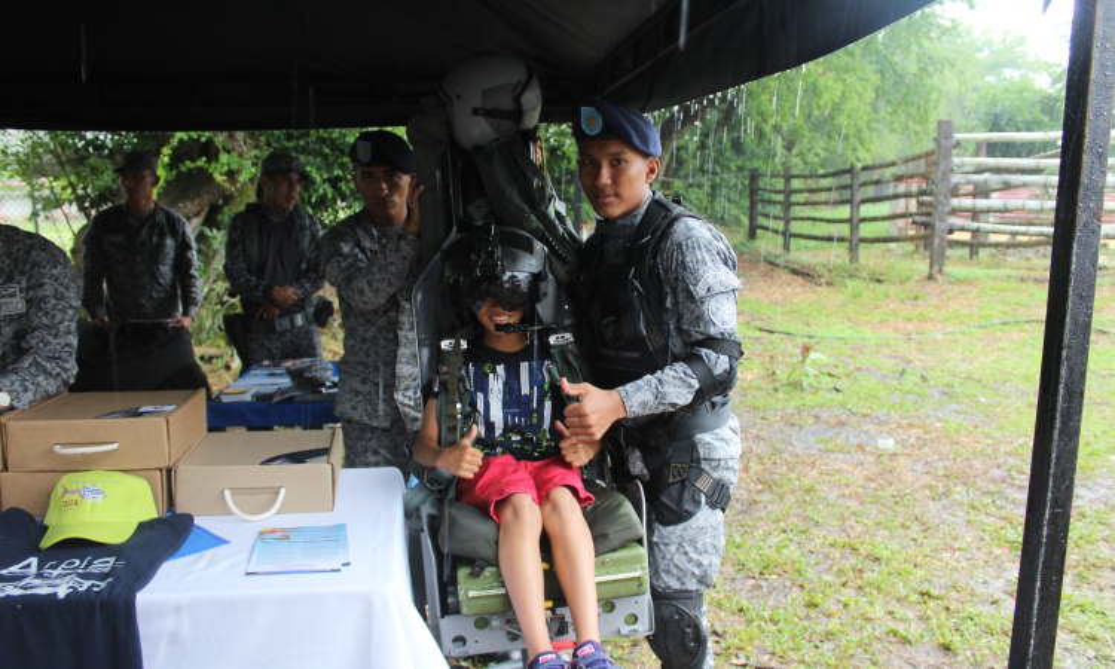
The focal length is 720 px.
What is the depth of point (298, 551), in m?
1.78
